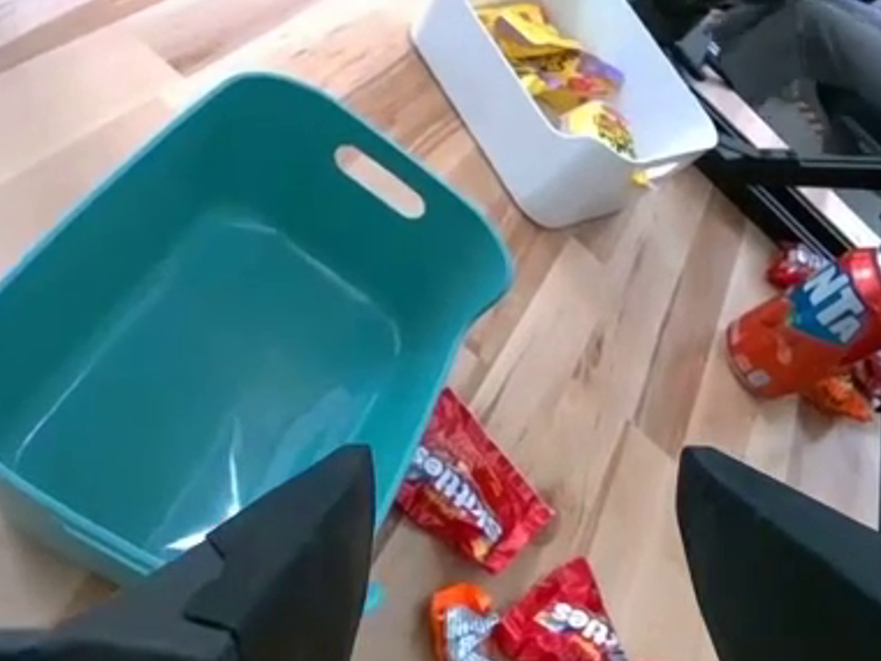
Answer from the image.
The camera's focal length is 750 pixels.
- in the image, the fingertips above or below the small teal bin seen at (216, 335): below
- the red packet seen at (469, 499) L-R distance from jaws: 9 millimeters to the left
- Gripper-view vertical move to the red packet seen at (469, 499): down
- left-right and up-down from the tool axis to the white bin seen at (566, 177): 50 millimeters to the right, 0 millimeters up
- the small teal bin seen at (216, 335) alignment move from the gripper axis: 120 millimeters to the left, 49 millimeters down
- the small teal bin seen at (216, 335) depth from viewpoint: 329 millimeters
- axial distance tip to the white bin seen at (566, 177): 371 millimeters
